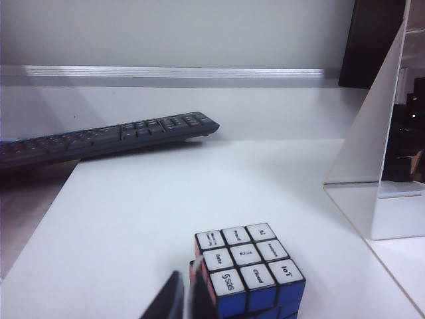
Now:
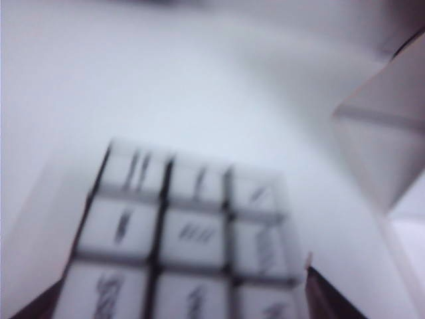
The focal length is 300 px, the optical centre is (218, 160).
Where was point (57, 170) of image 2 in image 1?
[175, 250]
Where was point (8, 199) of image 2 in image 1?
[159, 267]
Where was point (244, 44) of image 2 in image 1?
[252, 156]
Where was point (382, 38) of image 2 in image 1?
[349, 124]
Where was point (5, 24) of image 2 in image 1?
[116, 184]
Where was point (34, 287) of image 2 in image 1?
[187, 300]
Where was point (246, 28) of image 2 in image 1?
[250, 146]
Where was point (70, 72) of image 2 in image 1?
[160, 201]
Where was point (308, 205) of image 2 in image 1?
[317, 241]
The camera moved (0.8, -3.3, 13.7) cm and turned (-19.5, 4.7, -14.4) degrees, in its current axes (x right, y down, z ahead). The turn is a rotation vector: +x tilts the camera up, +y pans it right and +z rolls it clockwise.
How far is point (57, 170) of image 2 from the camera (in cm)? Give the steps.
Match in image 1: (175, 250)
Lens distortion: small
Without the rotation = (175, 250) rotated by (19.5, -4.7, 14.4) degrees = (143, 131)
Shift in x = 143 - 57 = 86 px
Pixels from centre = 143 - 218 = -75 px
Depth = (focal length × move right - pixels from centre × move ahead) / shift = (300 × 0.8 - (-75) × 13.7) / 86 = (240 - (-1027.5)) / 86 = 1267.5 / 86 = 14.7 cm
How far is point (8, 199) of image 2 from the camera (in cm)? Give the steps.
Match in image 1: (159, 267)
Lens distortion: small
Without the rotation = (159, 267) rotated by (19.5, -4.7, 14.4) degrees = (125, 143)
Shift in x = 125 - 8 = 117 px
Pixels from centre = 125 - 218 = -93 px
Depth = (focal length × move right - pixels from centre × move ahead) / shift = (300 × 0.8 - (-93) × 13.7) / 117 = (240 - (-1274.1)) / 117 = 1514.1 / 117 = 12.9 cm
